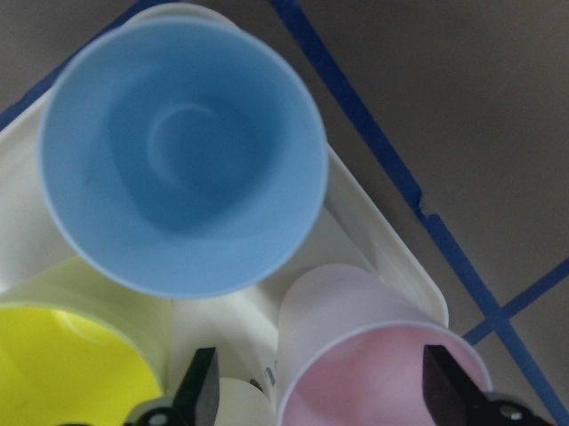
Compared with the fingertips, the IKEA cup @ (378, 364) sits off to the side by three centimetres to the right.
To point right at the IKEA cup @ (378, 364), the image-frame shift for the gripper is down.
